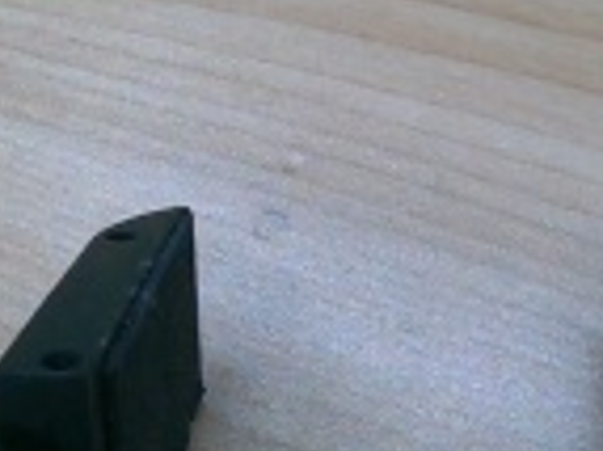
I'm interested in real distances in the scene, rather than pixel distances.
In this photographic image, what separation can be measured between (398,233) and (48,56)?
0.195 feet

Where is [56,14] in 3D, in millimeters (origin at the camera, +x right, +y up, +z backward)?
(-37, 32, -144)

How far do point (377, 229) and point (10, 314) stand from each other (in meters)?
0.048

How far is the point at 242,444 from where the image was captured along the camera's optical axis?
10.8 cm

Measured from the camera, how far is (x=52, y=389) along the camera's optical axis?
2.62 inches

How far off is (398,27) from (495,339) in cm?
5.2

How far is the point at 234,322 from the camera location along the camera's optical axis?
0.382 feet

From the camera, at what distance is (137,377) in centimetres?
7.3

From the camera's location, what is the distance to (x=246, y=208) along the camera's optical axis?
125mm

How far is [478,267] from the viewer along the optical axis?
0.389ft

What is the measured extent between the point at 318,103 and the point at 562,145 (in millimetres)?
35

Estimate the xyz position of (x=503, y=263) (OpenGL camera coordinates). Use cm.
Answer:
(2.7, -0.5, -11.9)

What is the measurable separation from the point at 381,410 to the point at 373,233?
0.97 inches

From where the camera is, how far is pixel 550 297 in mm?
116

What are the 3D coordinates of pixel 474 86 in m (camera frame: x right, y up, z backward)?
(0.025, 0.020, -0.133)

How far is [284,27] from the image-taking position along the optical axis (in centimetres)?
14.0

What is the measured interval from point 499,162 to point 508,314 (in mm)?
23

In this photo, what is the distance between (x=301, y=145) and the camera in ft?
0.425
